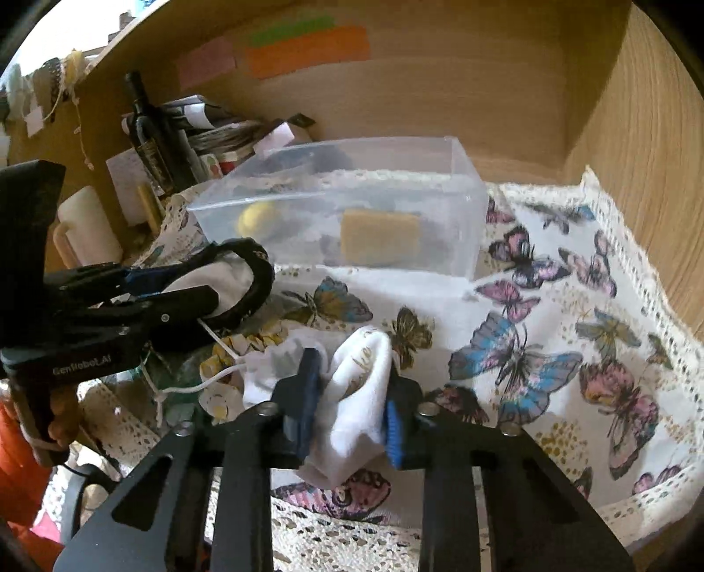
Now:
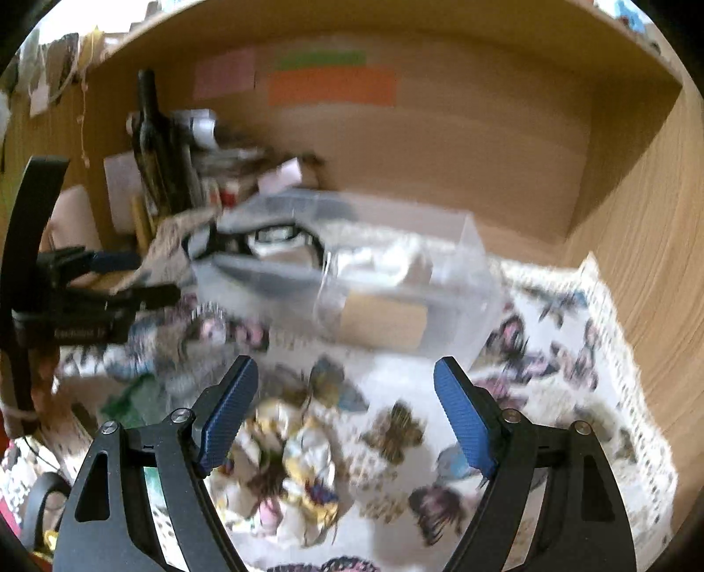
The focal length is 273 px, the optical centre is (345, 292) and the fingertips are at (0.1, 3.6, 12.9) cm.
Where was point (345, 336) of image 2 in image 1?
[347, 260]
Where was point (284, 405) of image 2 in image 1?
[289, 323]
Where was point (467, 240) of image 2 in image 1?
[459, 164]
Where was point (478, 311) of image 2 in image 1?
[464, 204]
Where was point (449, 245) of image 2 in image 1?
[444, 175]
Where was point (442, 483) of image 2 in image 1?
[455, 382]
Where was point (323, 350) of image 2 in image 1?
[326, 274]
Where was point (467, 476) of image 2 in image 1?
[482, 371]
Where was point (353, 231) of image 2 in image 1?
[351, 176]
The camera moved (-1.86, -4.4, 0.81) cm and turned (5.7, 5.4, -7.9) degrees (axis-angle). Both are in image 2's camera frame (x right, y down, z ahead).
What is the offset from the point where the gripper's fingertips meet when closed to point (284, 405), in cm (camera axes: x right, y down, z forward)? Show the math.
Same point in image 1: (289, 323)
Lens distortion: too large to triangulate
Depth by eye ≈ 16.2 cm
Right of the camera ≈ -3.9 cm
Down from the camera ≈ 7.3 cm
From the fingertips = (right, down, depth) − fingertips = (-3.9, 7.3, 16.2) − (0.1, 3.6, 12.9) = (-4.0, 3.7, 3.3) cm
If I closed now, would that point be between the fingertips? no
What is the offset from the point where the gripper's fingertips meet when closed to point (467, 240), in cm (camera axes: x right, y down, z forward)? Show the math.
Same point in image 1: (459, 164)
Lens distortion: too large to triangulate
Depth by eye ≈ 26.1 cm
Right of the camera ≈ 12.9 cm
Down from the camera ≈ -5.4 cm
From the fingertips = (right, down, depth) − fingertips = (12.9, -5.4, 26.1) − (0.1, 3.6, 12.9) = (12.8, -9.0, 13.2) cm
If I closed now, would that point be between the fingertips? no
